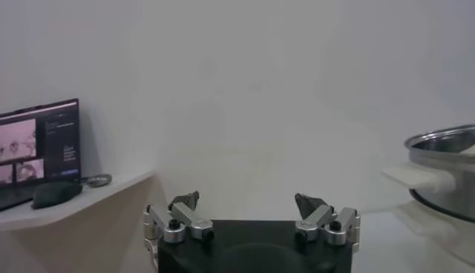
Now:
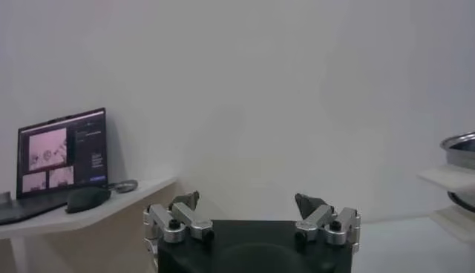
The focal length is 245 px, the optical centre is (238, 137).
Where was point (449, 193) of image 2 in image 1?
[410, 189]
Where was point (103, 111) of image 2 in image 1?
[76, 102]
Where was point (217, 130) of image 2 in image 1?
[196, 125]
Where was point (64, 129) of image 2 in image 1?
[33, 120]
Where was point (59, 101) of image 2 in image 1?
[27, 90]
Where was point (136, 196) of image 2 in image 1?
[109, 190]
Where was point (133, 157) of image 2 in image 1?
[108, 150]
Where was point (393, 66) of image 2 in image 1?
[368, 66]
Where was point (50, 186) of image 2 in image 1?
[18, 180]
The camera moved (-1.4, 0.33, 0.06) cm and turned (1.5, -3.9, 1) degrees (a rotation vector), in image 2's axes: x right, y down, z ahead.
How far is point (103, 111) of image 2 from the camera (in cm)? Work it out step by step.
In image 1: (76, 102)
Lens distortion: small
With the camera's turn undone = (76, 102) rotated by (-1.5, 3.9, -1) degrees = (99, 112)
Shift in x = 99 - 103 = -4 px, too small to triangulate
Depth: about 77.2 cm
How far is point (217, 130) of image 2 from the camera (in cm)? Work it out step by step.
In image 1: (196, 125)
Lens distortion: small
With the camera's turn undone = (196, 125) rotated by (-1.5, 3.9, -1) degrees = (213, 132)
Shift in x = 213 - 217 = -4 px, too small to triangulate
Depth: about 71.4 cm
